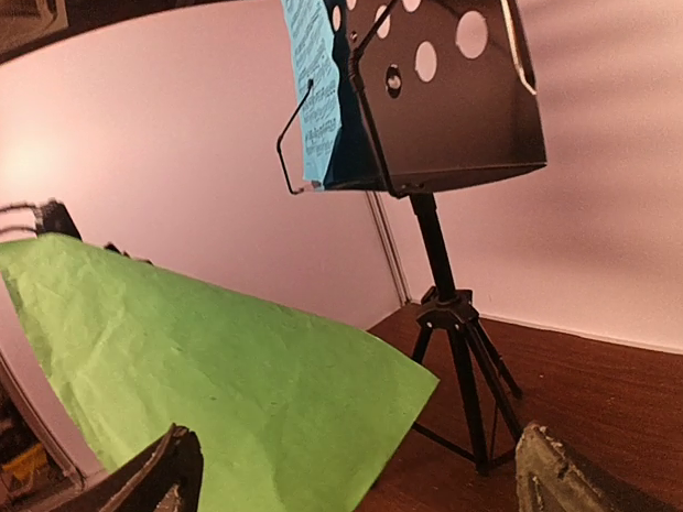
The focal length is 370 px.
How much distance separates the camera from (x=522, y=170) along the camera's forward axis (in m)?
0.13

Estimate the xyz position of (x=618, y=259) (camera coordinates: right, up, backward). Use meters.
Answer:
(0.485, -0.007, -0.532)

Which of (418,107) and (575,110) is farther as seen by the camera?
(575,110)

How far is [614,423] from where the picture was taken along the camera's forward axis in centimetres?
40.7

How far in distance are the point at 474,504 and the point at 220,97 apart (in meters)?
0.91

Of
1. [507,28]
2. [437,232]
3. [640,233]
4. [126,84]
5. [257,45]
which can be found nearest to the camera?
[507,28]

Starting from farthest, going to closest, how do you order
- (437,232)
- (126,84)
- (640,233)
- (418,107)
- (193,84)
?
(193,84) > (126,84) > (640,233) > (437,232) > (418,107)

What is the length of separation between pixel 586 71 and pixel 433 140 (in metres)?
0.50

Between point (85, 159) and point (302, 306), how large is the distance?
2.030 feet

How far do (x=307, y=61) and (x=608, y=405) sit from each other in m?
0.64

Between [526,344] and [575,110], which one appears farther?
[526,344]

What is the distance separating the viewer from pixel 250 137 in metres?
0.83

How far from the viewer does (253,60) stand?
0.81m

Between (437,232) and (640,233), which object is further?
(640,233)

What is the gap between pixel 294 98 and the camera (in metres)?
0.88

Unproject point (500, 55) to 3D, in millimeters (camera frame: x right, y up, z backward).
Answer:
(63, 80, -126)

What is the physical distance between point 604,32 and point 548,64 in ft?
0.40

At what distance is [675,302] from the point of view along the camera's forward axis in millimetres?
453

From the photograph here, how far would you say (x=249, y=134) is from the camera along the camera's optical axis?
83.0 centimetres

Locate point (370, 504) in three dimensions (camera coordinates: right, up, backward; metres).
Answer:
(0.040, -0.358, -0.455)

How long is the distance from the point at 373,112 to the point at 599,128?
18.62 inches

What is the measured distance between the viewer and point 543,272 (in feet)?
2.24

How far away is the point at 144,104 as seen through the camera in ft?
2.26
